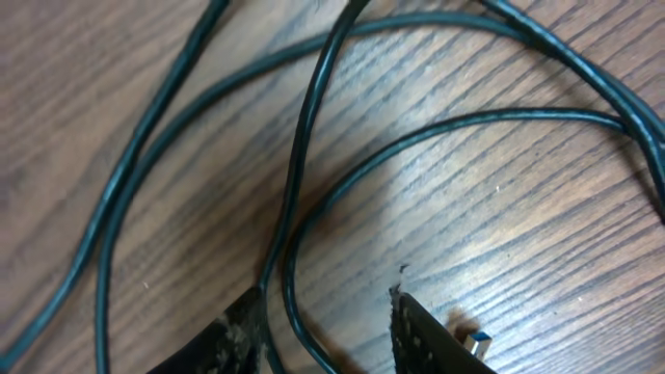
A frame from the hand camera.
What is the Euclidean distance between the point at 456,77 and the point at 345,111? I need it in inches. approx. 1.6 inches
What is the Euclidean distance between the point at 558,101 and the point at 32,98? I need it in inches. approx. 7.6 inches
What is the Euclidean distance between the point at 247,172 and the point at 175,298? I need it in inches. approx. 2.3 inches
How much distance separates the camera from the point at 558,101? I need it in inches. approx. 4.8 inches
